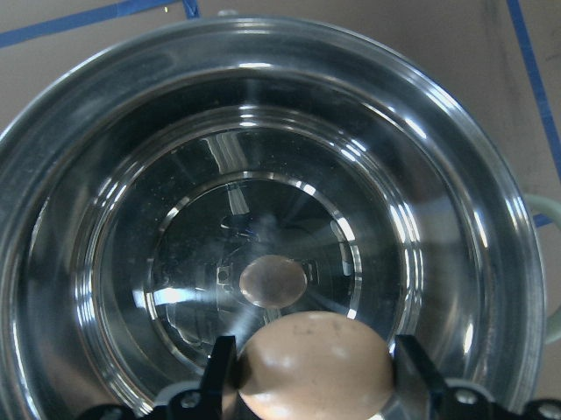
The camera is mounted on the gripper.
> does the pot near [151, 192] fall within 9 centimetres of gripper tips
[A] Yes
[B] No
[B] No
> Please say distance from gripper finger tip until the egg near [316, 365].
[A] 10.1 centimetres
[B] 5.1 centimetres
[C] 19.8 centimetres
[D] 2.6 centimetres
[D] 2.6 centimetres
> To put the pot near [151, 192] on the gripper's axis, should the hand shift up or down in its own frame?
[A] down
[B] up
[B] up
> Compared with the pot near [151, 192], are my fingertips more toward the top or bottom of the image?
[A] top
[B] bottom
[B] bottom
